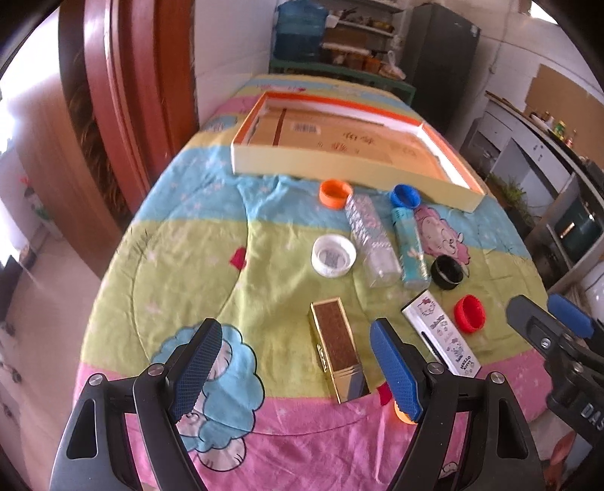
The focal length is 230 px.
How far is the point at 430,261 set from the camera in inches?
7.20

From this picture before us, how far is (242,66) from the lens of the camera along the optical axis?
46.6 cm

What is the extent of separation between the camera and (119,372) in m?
0.10

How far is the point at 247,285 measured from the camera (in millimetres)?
150

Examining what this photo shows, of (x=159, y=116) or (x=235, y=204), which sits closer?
(x=235, y=204)

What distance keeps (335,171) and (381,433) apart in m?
0.22

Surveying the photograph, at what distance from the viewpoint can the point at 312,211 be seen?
0.20m

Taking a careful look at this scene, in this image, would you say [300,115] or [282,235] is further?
[300,115]

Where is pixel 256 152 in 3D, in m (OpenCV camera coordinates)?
(-0.038, -0.099, 0.198)

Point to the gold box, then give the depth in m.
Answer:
(337, 351), 0.117 m

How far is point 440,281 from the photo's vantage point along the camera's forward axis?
16.3 centimetres

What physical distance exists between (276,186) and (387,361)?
0.18 meters

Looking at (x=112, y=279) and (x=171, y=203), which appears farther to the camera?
(x=171, y=203)

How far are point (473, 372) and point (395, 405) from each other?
0.07 metres

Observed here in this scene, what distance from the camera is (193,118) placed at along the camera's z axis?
0.30m

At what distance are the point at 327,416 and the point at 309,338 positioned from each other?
0.161 ft

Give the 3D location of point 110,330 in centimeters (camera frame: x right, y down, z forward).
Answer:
(-12.7, 4.8, 11.4)

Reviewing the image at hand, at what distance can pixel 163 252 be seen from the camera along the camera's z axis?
15.6 centimetres
